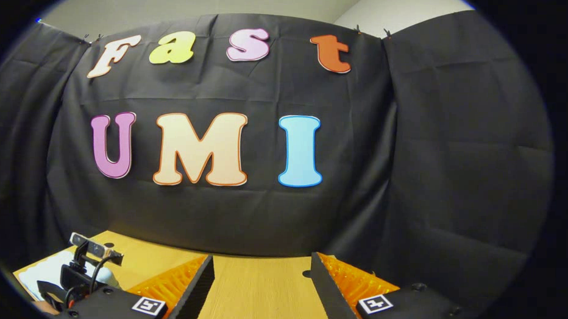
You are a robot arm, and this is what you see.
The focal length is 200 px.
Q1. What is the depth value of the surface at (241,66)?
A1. about 753 mm

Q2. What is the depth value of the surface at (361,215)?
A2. about 846 mm

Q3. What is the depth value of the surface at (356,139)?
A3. about 801 mm

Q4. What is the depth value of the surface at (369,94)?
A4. about 829 mm

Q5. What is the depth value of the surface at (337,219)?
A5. about 805 mm

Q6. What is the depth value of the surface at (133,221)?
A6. about 629 mm

